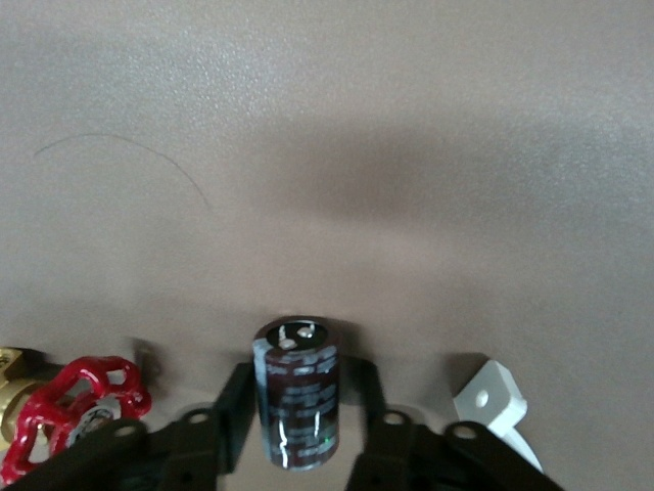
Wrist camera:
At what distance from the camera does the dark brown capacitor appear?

12.8 centimetres

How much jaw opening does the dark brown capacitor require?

2.8 centimetres

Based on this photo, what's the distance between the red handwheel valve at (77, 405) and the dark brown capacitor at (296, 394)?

7.2 centimetres

